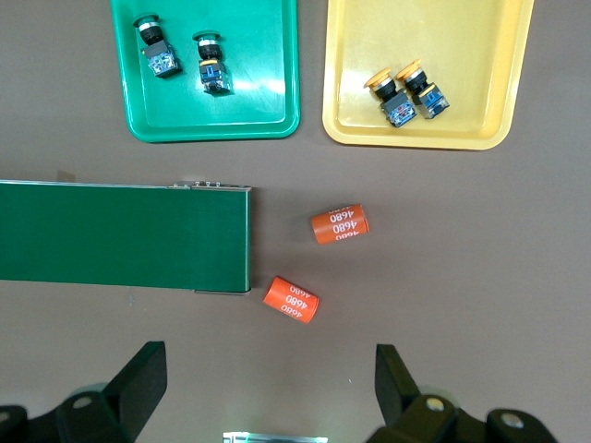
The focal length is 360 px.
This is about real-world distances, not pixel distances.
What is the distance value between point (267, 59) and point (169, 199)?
24.5 cm

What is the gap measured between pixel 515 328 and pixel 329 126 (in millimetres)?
461

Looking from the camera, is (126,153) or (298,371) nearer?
(126,153)

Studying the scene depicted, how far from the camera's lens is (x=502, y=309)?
0.593 m

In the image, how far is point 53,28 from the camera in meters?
0.515

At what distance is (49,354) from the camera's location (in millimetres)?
649

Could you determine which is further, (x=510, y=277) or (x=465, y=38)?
(x=510, y=277)

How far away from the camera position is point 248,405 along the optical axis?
661 mm

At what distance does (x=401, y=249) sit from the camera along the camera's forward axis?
575mm

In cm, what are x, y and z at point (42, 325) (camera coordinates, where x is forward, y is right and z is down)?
(63.4, -45.9, 18.4)

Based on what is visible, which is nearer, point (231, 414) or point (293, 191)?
point (293, 191)

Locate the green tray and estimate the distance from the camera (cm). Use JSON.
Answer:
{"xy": [259, 102], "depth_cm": 52.9}

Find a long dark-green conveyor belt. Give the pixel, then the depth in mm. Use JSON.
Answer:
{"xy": [121, 232], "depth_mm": 512}

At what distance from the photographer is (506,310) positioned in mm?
593

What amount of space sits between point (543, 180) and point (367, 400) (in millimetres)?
472

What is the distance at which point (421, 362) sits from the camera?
62.4 cm

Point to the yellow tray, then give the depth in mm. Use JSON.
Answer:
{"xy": [462, 38], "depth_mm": 497}

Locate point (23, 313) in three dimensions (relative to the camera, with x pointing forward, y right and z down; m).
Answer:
(0.629, -0.488, 0.161)

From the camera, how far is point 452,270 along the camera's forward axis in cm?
58.0

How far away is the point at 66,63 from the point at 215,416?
0.650 m
